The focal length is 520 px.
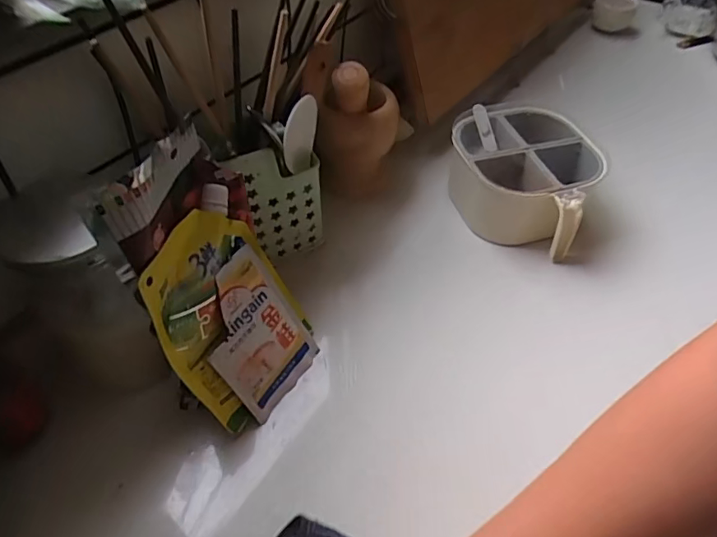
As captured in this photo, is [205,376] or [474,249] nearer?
[205,376]

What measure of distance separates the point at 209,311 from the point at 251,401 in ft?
0.273

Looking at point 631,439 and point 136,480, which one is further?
point 136,480

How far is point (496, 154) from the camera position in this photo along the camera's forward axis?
1.831ft

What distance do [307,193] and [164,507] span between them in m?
0.328

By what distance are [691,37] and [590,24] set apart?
16.1cm

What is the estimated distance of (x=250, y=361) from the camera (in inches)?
16.75

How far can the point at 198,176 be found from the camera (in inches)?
15.47

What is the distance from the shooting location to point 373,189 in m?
0.608

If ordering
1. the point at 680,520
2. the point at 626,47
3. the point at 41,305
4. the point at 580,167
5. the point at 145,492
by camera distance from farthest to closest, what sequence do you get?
the point at 626,47
the point at 580,167
the point at 145,492
the point at 41,305
the point at 680,520

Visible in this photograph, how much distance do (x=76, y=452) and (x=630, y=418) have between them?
437 mm

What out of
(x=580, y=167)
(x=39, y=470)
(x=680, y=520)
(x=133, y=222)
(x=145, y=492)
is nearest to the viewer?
(x=680, y=520)

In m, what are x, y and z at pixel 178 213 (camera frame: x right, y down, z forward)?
(-0.127, -0.038, 0.366)

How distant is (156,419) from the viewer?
479 mm

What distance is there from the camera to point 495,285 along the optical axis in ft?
1.838

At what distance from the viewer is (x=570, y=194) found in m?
0.513

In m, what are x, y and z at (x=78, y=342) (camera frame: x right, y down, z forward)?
(-0.221, 0.059, 0.411)

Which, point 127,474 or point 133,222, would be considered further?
point 127,474

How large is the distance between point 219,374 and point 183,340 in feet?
0.135

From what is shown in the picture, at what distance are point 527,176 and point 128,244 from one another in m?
0.399

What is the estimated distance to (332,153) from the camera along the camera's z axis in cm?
57.3

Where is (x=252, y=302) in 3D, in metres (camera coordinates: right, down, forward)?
(-0.088, 0.028, 0.431)

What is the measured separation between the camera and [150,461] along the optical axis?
484mm
